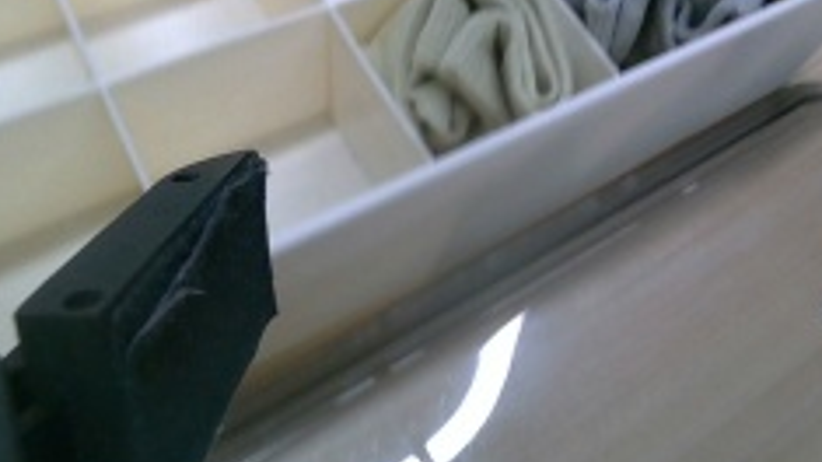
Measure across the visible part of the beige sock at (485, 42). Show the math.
True size ≈ 4.2 cm
Edge pixels: (392, 89), (548, 11)
Size in pixels = √((548 − 392)² + (89 − 11)²) = 174 px
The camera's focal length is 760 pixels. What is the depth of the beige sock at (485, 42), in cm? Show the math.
Depth = focal length × true size / size in pixels = 760 × 4.2 / 174 = 18.3 cm
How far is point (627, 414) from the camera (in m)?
0.200
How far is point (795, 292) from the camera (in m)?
0.230
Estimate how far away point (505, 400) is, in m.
0.197
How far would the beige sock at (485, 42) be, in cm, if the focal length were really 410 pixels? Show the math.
Depth = focal length × true size / size in pixels = 410 × 4.2 / 174 = 9.9 cm
